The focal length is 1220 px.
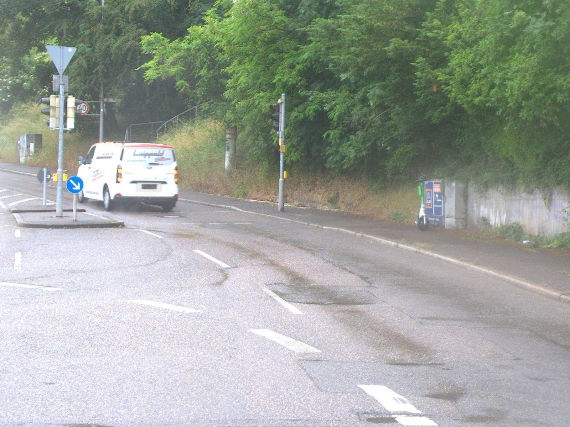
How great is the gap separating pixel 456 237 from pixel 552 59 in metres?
6.17

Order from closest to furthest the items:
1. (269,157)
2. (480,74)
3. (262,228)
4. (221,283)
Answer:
(221,283), (480,74), (262,228), (269,157)

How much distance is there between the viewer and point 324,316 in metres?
13.9

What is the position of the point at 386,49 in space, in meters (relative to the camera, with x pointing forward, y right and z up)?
(25.77, 2.15, 3.45)

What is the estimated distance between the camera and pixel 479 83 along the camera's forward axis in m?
23.6

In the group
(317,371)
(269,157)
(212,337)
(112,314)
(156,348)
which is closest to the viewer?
(317,371)

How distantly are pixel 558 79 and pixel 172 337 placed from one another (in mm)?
10759

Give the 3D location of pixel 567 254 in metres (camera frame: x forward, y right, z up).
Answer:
(21.17, 4.89, -0.71)

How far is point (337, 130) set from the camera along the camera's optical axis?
35600 millimetres

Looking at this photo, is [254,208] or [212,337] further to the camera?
[254,208]

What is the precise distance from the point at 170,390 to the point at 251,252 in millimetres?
13007

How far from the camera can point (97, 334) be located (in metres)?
12.0

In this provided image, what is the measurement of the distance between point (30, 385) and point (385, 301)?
6961 millimetres

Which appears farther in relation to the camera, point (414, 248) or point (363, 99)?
point (363, 99)

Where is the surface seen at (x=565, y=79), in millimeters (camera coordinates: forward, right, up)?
(20194, 4625, 2195)

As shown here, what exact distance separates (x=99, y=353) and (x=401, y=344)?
113 inches

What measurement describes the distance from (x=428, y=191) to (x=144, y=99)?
87.2 feet

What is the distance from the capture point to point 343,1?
104 ft

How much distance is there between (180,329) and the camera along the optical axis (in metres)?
12.2

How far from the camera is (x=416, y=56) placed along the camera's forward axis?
1008 inches

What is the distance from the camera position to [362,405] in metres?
8.52

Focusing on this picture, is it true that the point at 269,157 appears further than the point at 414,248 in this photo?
Yes

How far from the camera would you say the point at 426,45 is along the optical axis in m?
26.3
